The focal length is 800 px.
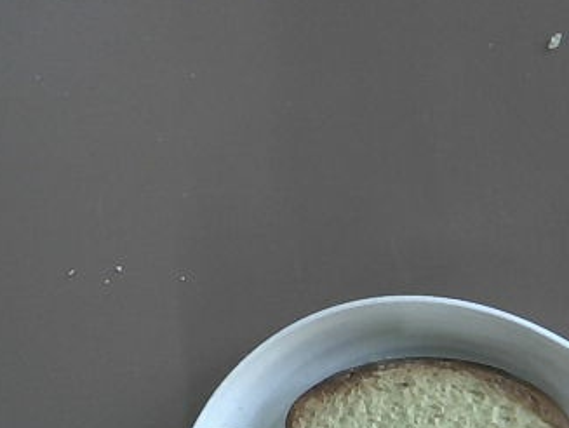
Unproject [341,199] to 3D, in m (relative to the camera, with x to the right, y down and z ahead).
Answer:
(0.022, -0.006, 0.314)

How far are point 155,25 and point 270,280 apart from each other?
0.129 m

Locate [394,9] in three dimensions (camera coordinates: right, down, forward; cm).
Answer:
(4.2, -7.8, 30.8)

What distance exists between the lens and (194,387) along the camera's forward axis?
0.343 metres

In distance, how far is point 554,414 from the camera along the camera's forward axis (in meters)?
0.253

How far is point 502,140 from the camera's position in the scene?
285 millimetres

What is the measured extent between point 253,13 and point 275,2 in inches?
0.44

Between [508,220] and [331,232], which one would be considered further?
[331,232]

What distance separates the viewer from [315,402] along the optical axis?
0.292m

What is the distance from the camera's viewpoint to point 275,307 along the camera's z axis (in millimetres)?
325

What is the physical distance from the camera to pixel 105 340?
36.8 cm

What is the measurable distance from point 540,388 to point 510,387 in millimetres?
13

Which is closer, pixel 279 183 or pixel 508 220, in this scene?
pixel 508 220

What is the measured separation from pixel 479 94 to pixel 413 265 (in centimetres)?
6.7

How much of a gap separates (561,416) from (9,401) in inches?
10.42

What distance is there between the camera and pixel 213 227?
1.124ft

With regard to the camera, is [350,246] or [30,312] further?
[30,312]

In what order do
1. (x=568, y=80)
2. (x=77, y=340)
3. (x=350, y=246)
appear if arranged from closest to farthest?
(x=568, y=80) → (x=350, y=246) → (x=77, y=340)

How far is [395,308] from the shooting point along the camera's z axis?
274 millimetres

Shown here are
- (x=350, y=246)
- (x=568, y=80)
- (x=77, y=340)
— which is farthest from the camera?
(x=77, y=340)

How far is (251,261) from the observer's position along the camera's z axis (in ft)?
1.090

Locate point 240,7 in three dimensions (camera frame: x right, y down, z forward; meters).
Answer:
(-0.018, -0.087, 0.342)

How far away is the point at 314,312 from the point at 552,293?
9.2cm
